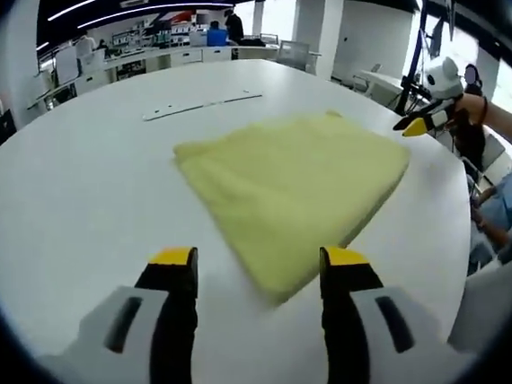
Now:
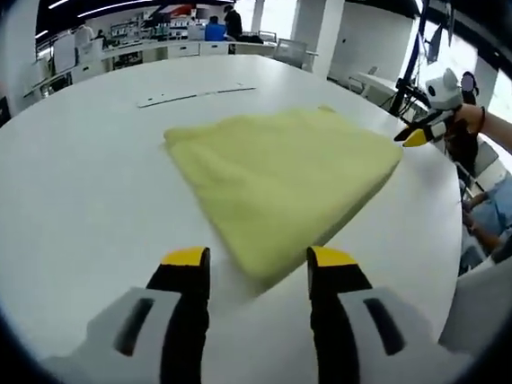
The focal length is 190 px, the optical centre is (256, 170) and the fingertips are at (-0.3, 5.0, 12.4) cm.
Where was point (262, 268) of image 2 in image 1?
[278, 283]
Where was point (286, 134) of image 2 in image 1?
[295, 143]
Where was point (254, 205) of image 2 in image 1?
[268, 221]
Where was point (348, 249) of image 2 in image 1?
[360, 250]
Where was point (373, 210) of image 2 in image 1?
[384, 216]
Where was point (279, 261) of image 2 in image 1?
[294, 275]
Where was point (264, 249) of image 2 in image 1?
[279, 264]
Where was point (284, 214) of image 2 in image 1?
[298, 228]
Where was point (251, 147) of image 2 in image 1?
[261, 159]
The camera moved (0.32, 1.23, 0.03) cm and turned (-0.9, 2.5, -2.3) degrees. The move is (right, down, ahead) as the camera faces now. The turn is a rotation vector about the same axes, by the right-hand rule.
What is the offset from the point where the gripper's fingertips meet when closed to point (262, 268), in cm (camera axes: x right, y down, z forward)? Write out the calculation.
Match in image 1: (278, 283)
Lens distortion: too large to triangulate
Depth ≈ 13.4 cm
Right of the camera ≈ 0.5 cm
Down from the camera ≈ 7.6 cm
Offset = (right, down, depth) - fingertips = (0.5, 7.6, 13.4) - (-0.3, 5.0, 12.4) = (0.8, 2.6, 1.0) cm
Between the fingers? no
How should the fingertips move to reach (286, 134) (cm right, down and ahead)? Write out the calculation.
Match in image 1: (295, 143)
Lens distortion: small
Without the rotation = (295, 143) rotated by (0.9, -2.5, 2.3) degrees = (288, 142)
Shift in y = 142 - 134 = 8 px, too small to triangulate
Depth ≈ 28.9 cm
Right of the camera ≈ 4.6 cm
Down from the camera ≈ -5.7 cm
Offset = (right, down, depth) - fingertips = (4.6, -5.7, 28.9) - (-0.3, 5.0, 12.4) = (4.9, -10.7, 16.5) cm
Between the fingers? no
